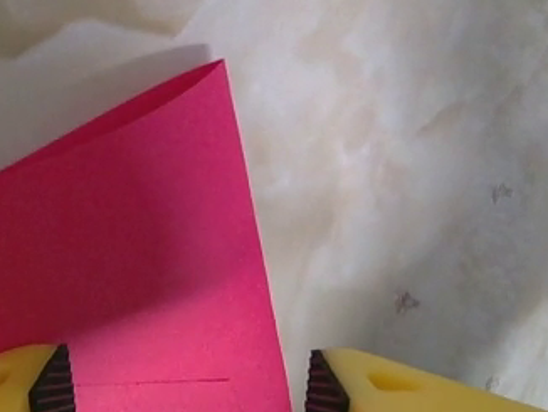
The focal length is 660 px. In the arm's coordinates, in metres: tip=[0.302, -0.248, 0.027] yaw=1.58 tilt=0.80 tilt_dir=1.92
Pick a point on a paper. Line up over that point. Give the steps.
Paper: pixel (111, 244)
Where the gripper would land: (133, 345)
Error right in the image ≈ -0.004 m
Error up in the image ≈ 0.018 m
Image right, in the arm's axes = (cos(yaw), sin(yaw)) = (cos(1.58), sin(1.58)) = (-0.009, 1.000)
Image up, in the arm's axes = (-sin(yaw), cos(yaw)) = (-1.000, -0.009)
Move = error right × image right + error up × image up = -0.004 × (-0.009, 1.000) + 0.018 × (-1.000, -0.009) = (-0.018, -0.004) m
New position = tip + move = (0.302, -0.248) + (-0.018, -0.004) = (0.284, -0.252) m
Distance to move = √((-0.018)² + (-0.004)²) = 0.018 m
Lined up before the move (within 0.02 m)? 0.018 < 0.02, so yes
